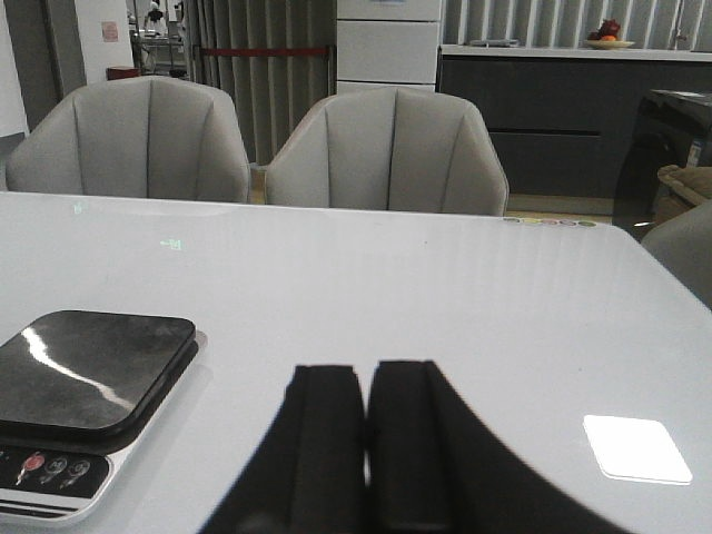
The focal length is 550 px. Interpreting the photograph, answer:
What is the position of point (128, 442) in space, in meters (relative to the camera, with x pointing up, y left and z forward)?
(-0.118, 0.141, 0.348)

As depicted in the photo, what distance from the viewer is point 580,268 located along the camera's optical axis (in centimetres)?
69.2

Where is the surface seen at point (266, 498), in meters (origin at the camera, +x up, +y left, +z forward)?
(-0.031, 0.011, 0.071)

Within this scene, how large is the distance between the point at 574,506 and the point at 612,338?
51.9 centimetres

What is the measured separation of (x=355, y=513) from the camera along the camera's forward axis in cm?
7.0

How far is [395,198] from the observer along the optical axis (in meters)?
1.182

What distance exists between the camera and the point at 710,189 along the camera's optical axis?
4.795 feet

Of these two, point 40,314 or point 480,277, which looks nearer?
point 40,314

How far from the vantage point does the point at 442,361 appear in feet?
1.606

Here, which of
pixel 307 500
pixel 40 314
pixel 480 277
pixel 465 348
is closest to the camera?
pixel 307 500

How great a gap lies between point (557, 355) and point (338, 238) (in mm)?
359

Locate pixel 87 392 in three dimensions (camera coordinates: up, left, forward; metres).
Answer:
(-0.093, 0.180, 0.374)

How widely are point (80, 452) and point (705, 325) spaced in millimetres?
576

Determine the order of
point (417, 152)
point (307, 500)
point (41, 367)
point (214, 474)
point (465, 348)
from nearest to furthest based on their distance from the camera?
1. point (307, 500)
2. point (214, 474)
3. point (41, 367)
4. point (465, 348)
5. point (417, 152)

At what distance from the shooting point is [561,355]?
504 mm

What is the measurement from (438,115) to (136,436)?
937mm

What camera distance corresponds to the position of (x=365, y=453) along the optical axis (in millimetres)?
91

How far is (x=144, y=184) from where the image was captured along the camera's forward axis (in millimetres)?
1229

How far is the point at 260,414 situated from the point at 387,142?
2.819 ft

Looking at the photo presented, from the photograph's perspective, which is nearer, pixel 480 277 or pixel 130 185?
pixel 480 277

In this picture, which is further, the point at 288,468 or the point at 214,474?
the point at 214,474

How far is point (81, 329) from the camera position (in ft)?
1.470

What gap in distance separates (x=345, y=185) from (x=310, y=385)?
3.553 feet
